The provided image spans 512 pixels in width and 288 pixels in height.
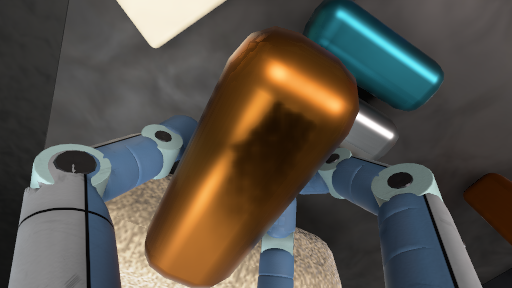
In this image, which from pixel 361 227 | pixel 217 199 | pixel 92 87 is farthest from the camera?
pixel 361 227

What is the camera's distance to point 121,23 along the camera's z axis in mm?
234

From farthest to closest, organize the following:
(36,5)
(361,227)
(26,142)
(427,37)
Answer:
1. (26,142)
2. (36,5)
3. (361,227)
4. (427,37)

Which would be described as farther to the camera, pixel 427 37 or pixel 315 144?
pixel 427 37

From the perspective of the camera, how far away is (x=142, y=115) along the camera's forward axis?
0.280 meters

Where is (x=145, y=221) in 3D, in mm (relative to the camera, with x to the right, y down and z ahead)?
(-101, 71, 230)

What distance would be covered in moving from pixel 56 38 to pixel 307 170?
1207 millimetres

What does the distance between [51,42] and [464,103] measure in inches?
48.98

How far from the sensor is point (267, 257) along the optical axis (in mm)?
124

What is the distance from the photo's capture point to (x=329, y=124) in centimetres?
7.7

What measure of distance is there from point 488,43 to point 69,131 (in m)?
0.450

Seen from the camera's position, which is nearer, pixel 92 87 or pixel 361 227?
pixel 92 87

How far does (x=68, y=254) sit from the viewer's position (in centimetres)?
5.1

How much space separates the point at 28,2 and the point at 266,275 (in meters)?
1.234

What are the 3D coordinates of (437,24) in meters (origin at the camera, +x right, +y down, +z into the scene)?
(0.168, -0.111, 0.232)

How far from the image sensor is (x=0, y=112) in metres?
1.083

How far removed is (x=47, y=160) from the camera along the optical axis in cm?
6.6

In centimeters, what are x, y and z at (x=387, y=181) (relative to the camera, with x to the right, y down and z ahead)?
(4.2, 1.2, 7.9)

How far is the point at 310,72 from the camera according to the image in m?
0.073

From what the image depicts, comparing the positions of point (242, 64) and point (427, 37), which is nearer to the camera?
point (242, 64)

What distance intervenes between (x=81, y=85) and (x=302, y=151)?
0.912ft

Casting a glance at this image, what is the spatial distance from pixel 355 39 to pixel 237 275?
0.236 metres

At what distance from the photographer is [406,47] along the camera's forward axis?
0.200 m
